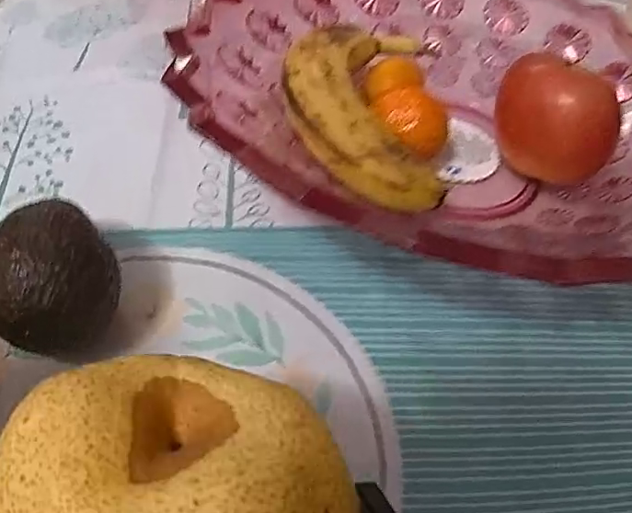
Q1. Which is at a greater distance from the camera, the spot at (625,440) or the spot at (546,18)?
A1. the spot at (546,18)

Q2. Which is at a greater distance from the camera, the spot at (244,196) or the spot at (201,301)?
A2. the spot at (244,196)

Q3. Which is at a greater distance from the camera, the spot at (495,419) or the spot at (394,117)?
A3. the spot at (394,117)

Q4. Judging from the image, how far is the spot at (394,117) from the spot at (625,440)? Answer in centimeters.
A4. 17 centimetres

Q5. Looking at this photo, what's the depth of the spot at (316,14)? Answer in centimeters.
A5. 31 centimetres

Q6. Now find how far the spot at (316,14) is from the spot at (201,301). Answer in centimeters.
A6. 19 centimetres

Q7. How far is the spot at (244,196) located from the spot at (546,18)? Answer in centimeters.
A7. 23 centimetres

